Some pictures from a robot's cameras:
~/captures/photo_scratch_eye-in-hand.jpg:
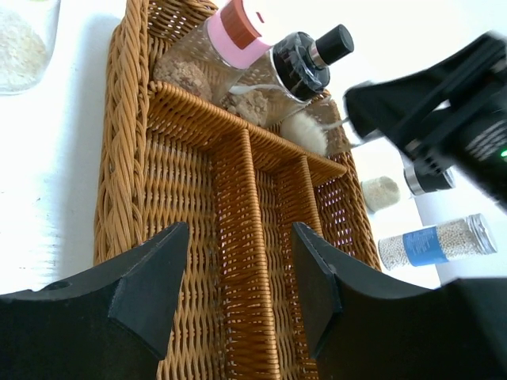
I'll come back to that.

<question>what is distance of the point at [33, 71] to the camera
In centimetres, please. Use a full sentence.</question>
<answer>As far as I can tell, the point at [33, 71] is 21.2 centimeters from the camera.</answer>
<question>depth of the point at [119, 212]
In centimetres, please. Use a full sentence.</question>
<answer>Seen from the camera, the point at [119, 212] lies at a depth of 16.3 centimeters.</answer>
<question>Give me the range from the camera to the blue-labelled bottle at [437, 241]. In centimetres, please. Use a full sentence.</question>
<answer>Along the camera's viewing axis, the blue-labelled bottle at [437, 241] is 44.7 centimeters out.</answer>
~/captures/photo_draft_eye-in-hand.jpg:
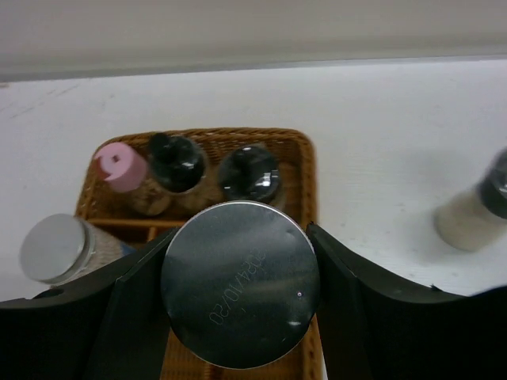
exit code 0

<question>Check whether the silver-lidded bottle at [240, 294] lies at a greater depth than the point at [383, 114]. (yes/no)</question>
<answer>no</answer>
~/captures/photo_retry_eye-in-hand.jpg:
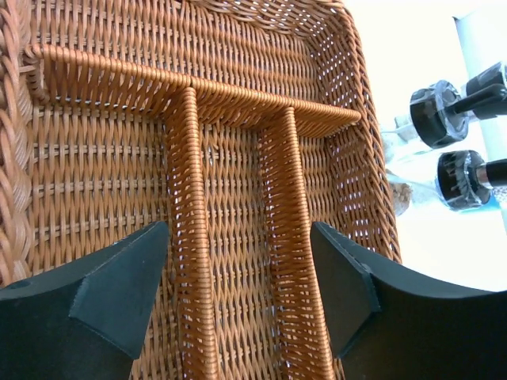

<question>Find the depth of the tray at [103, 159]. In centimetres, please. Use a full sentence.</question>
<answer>The tray at [103, 159] is at a depth of 21.3 centimeters.</answer>
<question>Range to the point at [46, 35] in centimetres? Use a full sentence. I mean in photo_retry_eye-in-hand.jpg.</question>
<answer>Measured from the camera, the point at [46, 35] is 20.5 centimeters away.</answer>
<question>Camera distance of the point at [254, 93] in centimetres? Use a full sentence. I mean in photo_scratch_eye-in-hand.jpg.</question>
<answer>The camera is separated from the point at [254, 93] by 28.8 centimeters.</answer>
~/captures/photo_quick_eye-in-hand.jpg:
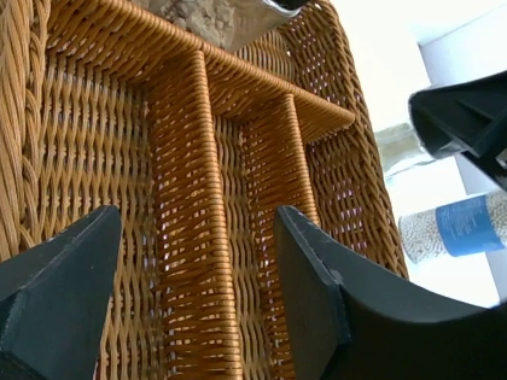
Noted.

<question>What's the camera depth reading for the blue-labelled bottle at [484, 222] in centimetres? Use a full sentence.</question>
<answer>The blue-labelled bottle at [484, 222] lies at roughly 48.0 centimeters from the camera.</answer>
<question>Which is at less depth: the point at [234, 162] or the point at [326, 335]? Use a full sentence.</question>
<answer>Out of the point at [234, 162] and the point at [326, 335], closest to the camera is the point at [326, 335].</answer>
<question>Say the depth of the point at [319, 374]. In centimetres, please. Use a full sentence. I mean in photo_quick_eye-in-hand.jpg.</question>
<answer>From the lens, the point at [319, 374] is about 9.5 centimeters away.</answer>
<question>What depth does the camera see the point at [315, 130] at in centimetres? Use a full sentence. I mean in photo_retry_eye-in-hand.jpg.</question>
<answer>The point at [315, 130] sits 29.9 centimeters from the camera.</answer>
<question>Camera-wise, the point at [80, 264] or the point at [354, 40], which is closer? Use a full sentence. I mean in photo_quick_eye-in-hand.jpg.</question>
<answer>Between the point at [354, 40] and the point at [80, 264], the nearer to the camera turns out to be the point at [80, 264].</answer>
